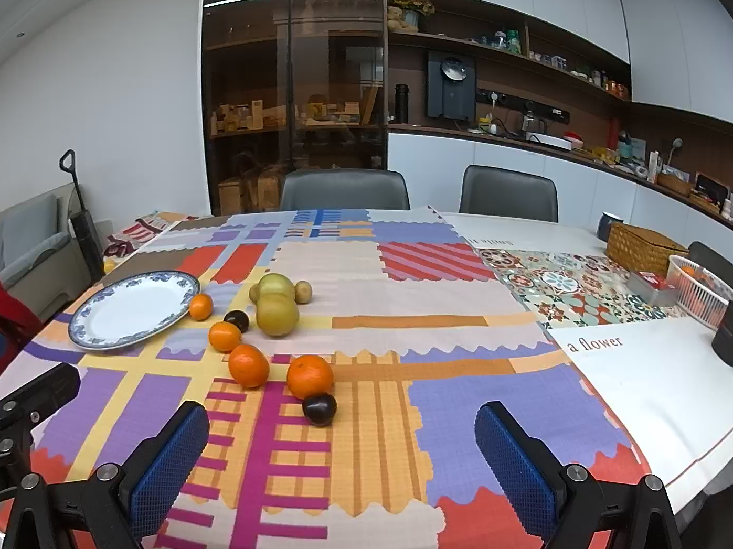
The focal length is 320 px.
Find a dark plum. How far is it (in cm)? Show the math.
Position in the image: (319, 409)
Edges: (304, 414), (337, 407)
Apparent size = √((337 - 304)² + (414 - 407)²) = 34 px
Real size ≈ 2.7 cm
Depth = focal length × real size / apparent size = 320 × 2.7 / 34 = 25.4 cm
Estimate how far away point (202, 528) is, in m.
0.167
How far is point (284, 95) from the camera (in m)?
1.195
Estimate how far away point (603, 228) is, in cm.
73.9
